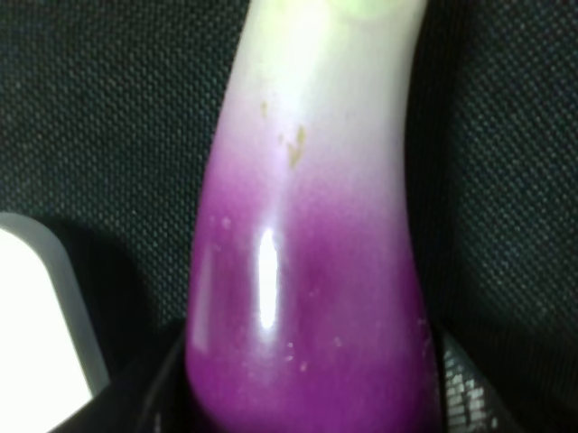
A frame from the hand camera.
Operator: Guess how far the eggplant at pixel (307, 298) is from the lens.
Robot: roughly 8.5 centimetres
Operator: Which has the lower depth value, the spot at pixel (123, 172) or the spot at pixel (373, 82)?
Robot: the spot at pixel (373, 82)
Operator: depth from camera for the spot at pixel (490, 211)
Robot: roughly 13.6 centimetres
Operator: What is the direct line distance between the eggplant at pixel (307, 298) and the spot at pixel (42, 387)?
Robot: roughly 7.8 centimetres
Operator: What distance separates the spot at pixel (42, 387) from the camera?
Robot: roughly 12.8 centimetres
